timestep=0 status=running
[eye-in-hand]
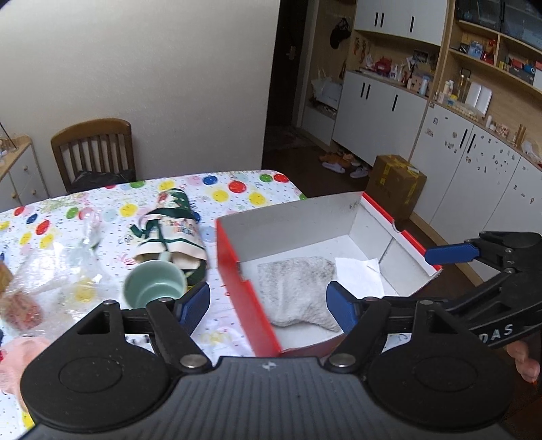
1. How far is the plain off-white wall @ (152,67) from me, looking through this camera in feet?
2.9
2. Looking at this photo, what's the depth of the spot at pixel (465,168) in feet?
4.3
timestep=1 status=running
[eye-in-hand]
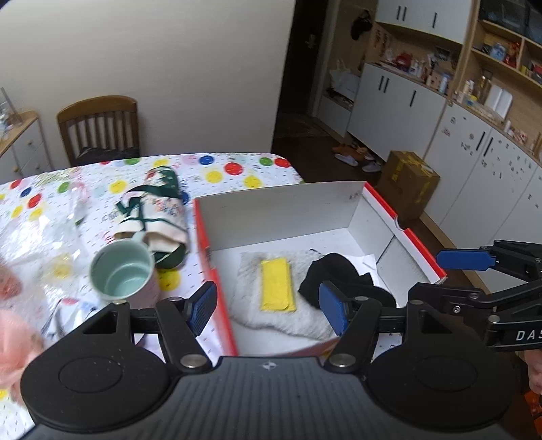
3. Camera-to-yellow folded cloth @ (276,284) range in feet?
1.1
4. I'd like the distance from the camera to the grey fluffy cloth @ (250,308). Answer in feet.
1.0
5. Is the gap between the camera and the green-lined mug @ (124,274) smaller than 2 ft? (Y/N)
Y
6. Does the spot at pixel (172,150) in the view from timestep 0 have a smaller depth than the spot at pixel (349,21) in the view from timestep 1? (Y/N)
Y
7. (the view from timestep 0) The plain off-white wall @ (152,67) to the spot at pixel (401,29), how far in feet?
6.1
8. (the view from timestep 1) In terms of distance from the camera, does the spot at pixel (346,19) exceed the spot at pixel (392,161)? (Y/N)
Y
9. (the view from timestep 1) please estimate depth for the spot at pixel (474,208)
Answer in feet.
4.2
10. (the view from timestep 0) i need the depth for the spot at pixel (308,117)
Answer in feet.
9.5
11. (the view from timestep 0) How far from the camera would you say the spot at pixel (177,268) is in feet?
1.0
